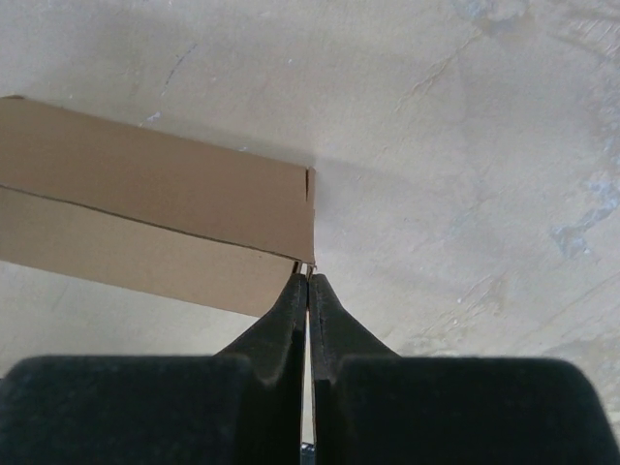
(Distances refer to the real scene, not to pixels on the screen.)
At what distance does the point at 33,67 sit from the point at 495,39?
265 millimetres

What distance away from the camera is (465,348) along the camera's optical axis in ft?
1.085

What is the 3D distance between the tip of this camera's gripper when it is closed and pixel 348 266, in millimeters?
152

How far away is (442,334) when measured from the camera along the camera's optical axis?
0.325m

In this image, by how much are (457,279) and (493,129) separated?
0.353ft

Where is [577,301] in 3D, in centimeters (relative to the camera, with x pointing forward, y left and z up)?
(31.5, -20.4, -5.3)

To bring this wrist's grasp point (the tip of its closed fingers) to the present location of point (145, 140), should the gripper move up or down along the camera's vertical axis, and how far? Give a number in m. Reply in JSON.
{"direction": "up", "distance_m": 0.068}

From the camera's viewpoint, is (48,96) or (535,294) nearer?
(48,96)

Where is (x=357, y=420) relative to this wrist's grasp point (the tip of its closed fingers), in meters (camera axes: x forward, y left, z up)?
(-0.117, -0.005, 0.003)

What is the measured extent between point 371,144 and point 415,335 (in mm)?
154

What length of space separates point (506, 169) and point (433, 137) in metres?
0.054

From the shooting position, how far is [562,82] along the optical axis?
251mm

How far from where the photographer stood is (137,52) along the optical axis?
0.783 ft

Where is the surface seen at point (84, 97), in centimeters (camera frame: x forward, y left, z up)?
(24.8, 13.3, 7.9)

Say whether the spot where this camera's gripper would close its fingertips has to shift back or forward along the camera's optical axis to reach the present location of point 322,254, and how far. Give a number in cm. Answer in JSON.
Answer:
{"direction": "forward", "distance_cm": 14.4}

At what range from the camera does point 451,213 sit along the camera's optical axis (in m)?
0.283

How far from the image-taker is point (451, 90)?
0.251 m

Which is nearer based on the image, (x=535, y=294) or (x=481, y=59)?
(x=481, y=59)

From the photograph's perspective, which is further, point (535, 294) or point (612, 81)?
point (535, 294)

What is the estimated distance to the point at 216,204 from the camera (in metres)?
0.168

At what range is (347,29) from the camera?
0.236 m

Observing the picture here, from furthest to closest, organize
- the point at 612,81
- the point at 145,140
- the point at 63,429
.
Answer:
the point at 612,81 → the point at 145,140 → the point at 63,429

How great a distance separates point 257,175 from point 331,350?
0.154 m

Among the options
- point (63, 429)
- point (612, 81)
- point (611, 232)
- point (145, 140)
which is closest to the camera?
point (63, 429)

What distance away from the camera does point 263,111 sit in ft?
0.832

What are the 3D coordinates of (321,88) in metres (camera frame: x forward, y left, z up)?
(0.249, -0.007, 0.085)

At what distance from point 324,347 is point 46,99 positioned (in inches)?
9.83
